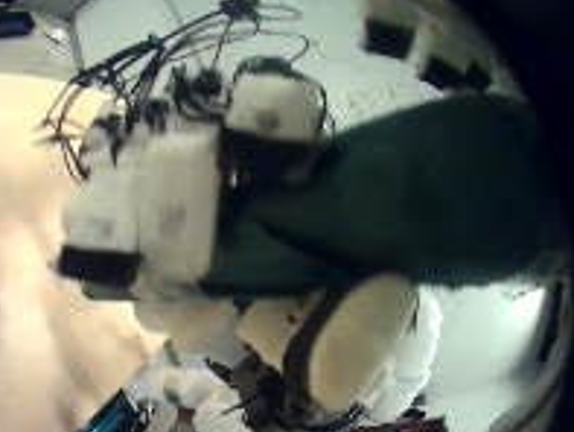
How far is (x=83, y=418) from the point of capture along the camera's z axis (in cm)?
15.3

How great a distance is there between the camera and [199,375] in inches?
14.21

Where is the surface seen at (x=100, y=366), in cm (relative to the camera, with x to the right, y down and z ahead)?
(-34.3, 29.1, 24.4)

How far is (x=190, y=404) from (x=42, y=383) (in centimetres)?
31.9

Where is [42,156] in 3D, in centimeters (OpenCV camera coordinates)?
(-42.8, -16.6, 24.8)

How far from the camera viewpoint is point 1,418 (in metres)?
0.016

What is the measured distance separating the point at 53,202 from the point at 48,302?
7.81 inches

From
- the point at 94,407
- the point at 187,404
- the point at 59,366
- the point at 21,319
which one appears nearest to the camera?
the point at 21,319

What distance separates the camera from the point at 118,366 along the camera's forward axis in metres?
0.289

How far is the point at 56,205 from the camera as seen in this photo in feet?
0.855

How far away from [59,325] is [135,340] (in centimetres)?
21.9

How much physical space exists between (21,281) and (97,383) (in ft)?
0.871

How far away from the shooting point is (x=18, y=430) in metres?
0.031

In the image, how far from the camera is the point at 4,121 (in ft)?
0.554

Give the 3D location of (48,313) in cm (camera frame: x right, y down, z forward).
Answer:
(-37.4, 14.1, 17.8)

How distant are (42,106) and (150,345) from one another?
2.183 feet

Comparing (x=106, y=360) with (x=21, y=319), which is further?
(x=106, y=360)

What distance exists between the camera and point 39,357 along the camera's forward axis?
0.428 ft

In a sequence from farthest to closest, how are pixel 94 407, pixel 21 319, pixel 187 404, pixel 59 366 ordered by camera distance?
pixel 187 404
pixel 94 407
pixel 59 366
pixel 21 319

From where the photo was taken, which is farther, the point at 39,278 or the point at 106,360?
the point at 106,360

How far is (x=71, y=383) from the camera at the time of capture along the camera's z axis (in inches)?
6.55

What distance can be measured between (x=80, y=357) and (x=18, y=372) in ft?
0.423

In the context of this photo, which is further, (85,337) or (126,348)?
(126,348)
